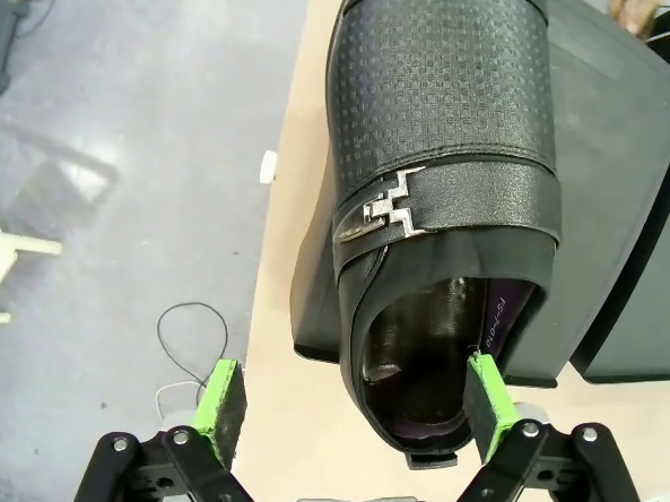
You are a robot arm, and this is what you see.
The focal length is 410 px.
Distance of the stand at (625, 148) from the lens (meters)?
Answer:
Roughly 0.202 m.
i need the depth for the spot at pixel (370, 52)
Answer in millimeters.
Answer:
I'd say 145 mm.
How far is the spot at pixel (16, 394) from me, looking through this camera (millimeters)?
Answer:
The spot at pixel (16, 394) sits about 1176 mm away.
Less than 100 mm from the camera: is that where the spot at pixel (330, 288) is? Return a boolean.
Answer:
False
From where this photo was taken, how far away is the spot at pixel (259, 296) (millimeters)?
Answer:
The depth is 303 mm.
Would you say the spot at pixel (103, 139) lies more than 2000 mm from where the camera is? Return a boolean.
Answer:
False
